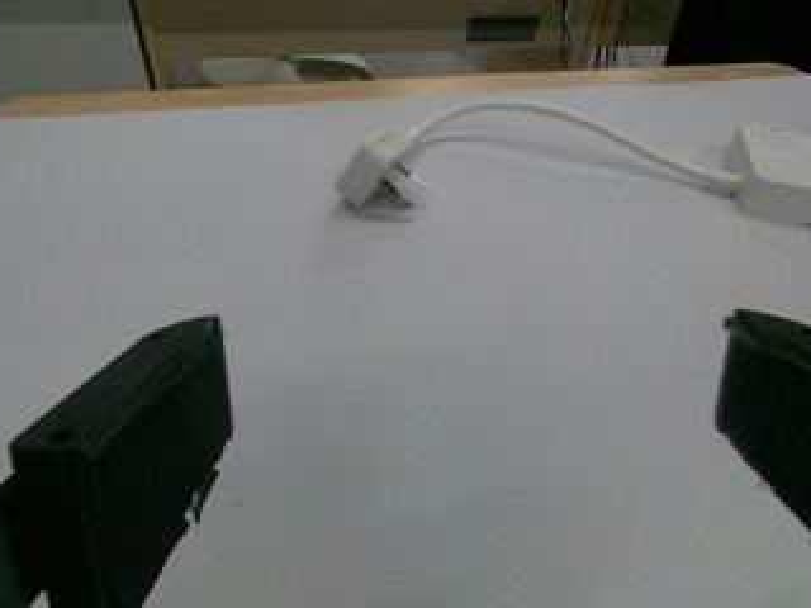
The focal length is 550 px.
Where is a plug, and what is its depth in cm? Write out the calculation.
Position in the image: (366, 176)
Endpoints: (370, 198), (406, 143)
Size in the image = √((406 − 370)² + (198 − 143)²) = 66 px
Real size ≈ 3.4 cm
Distance = focal length × real size / size in the image = 550 × 3.4 / 66 = 28.3 cm
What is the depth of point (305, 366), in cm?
20.7
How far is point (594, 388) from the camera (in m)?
0.209
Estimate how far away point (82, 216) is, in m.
0.268
